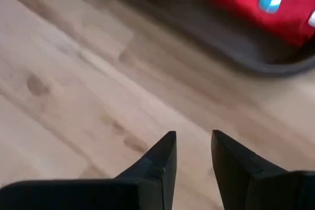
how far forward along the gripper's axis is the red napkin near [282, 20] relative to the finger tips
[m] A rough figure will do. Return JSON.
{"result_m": 0.10}
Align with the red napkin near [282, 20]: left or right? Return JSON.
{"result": "right"}
